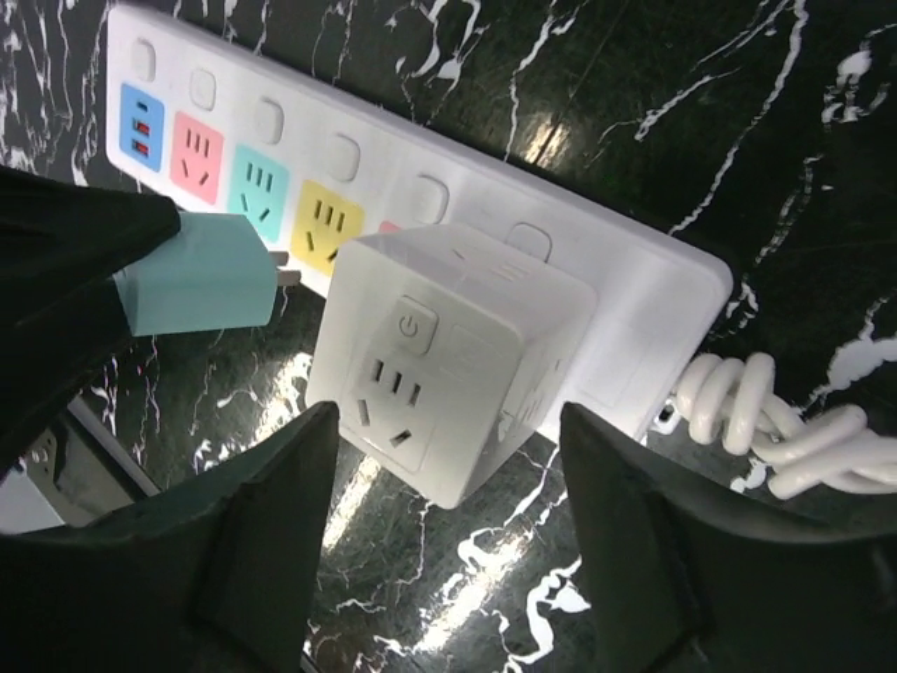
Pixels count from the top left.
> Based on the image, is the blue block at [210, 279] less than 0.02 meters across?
no
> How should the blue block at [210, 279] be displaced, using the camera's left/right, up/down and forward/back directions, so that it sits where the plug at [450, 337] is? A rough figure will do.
0.07 meters right, 0.02 meters down, 0.03 meters back
